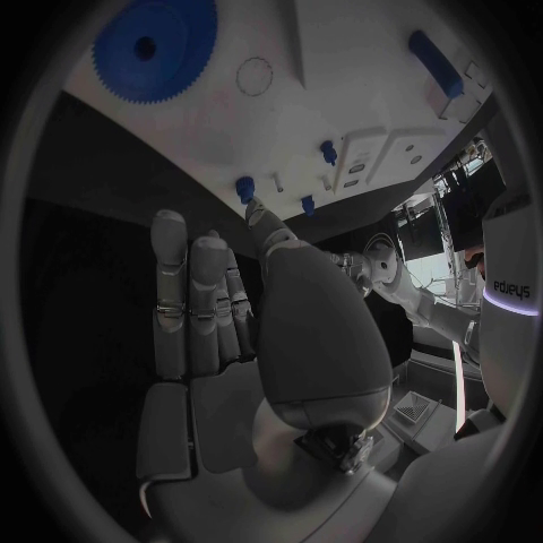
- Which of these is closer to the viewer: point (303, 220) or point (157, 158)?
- point (157, 158)
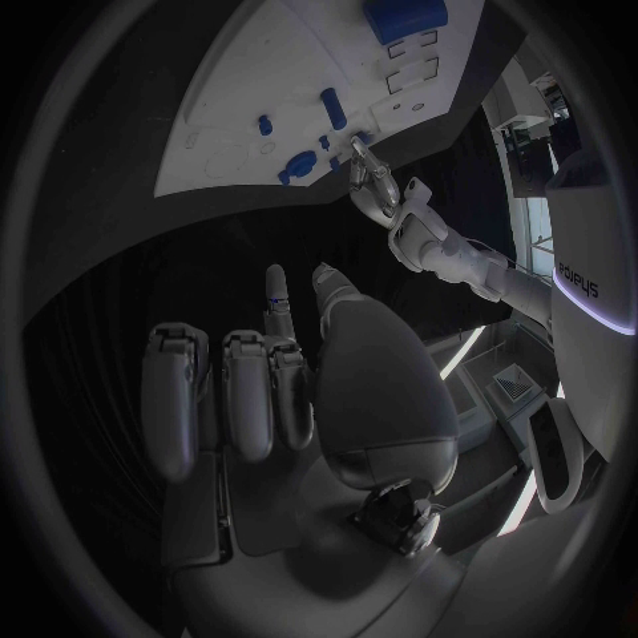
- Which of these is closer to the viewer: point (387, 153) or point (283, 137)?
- point (283, 137)
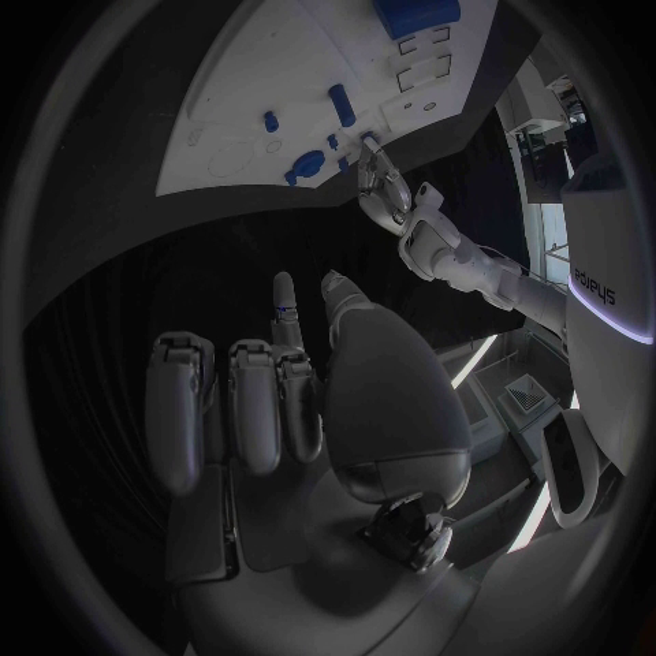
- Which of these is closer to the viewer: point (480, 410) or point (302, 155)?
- point (302, 155)
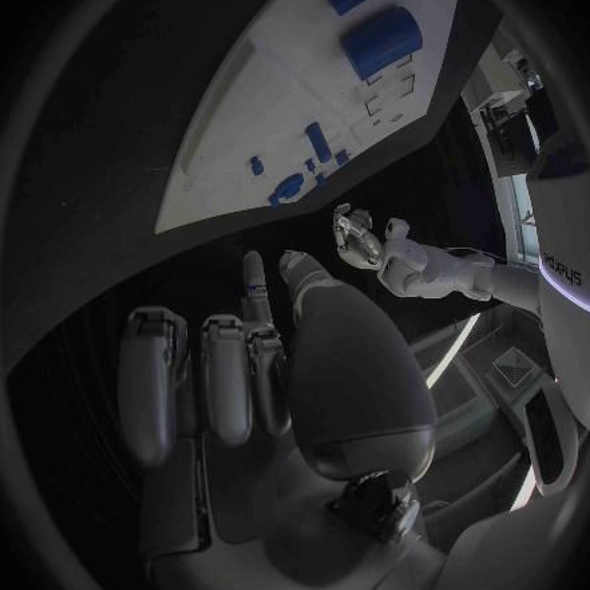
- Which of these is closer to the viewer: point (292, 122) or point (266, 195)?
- point (292, 122)
